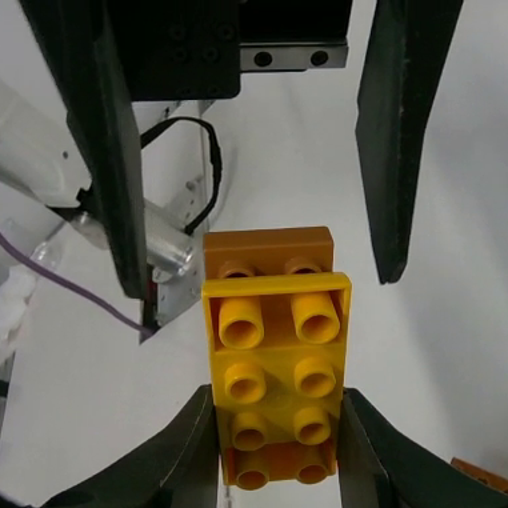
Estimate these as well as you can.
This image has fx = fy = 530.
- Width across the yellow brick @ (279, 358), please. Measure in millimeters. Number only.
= 31
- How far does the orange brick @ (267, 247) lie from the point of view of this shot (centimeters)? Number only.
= 12.2
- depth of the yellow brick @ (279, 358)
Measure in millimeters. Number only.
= 119
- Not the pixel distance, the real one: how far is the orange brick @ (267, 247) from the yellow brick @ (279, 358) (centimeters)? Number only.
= 2.6
